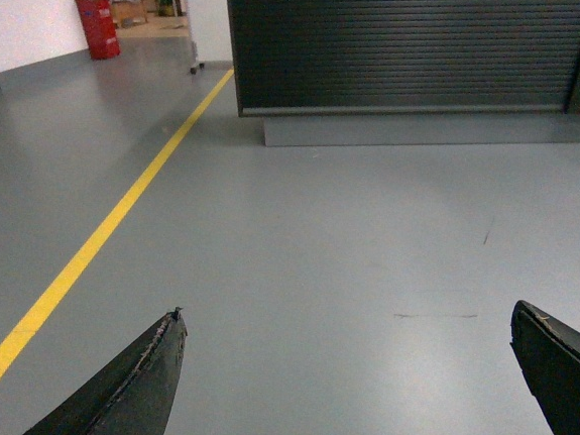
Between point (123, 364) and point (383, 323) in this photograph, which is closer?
point (123, 364)

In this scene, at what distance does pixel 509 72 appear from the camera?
1.542 meters

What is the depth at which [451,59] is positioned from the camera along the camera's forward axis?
152.9 centimetres

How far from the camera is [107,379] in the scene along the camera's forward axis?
0.251 ft

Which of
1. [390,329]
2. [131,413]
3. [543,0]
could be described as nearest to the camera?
[131,413]

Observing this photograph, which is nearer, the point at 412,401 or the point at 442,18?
the point at 412,401

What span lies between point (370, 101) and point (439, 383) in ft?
3.872

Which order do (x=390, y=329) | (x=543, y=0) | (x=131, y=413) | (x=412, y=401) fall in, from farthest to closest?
(x=543, y=0), (x=390, y=329), (x=412, y=401), (x=131, y=413)

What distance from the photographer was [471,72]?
154.8 cm

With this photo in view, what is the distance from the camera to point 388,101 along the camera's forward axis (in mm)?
1617

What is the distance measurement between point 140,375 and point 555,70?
189.9 centimetres

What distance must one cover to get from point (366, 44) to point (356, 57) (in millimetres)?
56

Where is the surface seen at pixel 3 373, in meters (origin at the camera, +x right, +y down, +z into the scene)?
(-0.555, 0.305, 0.803)

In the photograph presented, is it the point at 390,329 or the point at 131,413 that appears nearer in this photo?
the point at 131,413

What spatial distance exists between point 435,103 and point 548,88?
450 mm

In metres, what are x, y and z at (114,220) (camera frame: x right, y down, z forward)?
(-0.541, 0.009, 1.274)

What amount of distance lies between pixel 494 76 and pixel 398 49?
15.73 inches

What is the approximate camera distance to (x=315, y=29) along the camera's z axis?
1.508 metres

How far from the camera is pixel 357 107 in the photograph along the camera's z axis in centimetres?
163.4

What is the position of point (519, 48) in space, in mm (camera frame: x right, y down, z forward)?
(877, -645, 1501)

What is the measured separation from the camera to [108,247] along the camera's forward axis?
3.766 ft

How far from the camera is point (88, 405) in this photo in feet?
0.232

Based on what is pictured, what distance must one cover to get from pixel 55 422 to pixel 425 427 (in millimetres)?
727
